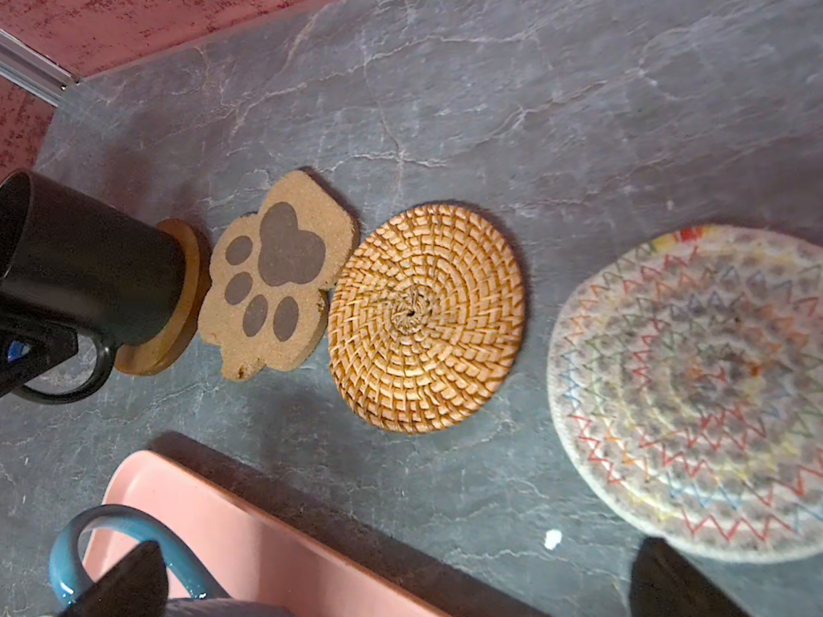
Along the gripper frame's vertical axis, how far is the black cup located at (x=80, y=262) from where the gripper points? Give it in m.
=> The gripper's vertical error to the black cup located at (x=80, y=262), expressed in its own frame, is 0.024 metres down.
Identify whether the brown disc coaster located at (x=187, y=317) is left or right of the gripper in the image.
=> To grasp the brown disc coaster located at (x=187, y=317), the jaws have to slide left.
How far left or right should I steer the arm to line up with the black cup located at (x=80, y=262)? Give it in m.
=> The arm's lateral step to align the jaws with the black cup located at (x=80, y=262) is 0.176 metres left.
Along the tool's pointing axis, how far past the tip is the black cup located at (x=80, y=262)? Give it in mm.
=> Only counting the approach direction, the black cup located at (x=80, y=262) is forward of the fingertip plane by 200 millimetres.
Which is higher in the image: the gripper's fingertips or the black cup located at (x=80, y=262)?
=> In the image, the black cup located at (x=80, y=262) appears higher than the gripper's fingertips.
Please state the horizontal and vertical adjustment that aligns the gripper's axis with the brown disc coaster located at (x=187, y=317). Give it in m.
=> The in-plane displacement from the gripper axis to the brown disc coaster located at (x=187, y=317) amounts to 0.132 metres left and 0.072 metres down.
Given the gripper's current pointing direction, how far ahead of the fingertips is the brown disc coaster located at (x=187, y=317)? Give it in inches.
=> In the gripper's forward direction, the gap from the tips to the brown disc coaster located at (x=187, y=317) measures 8.8 inches.
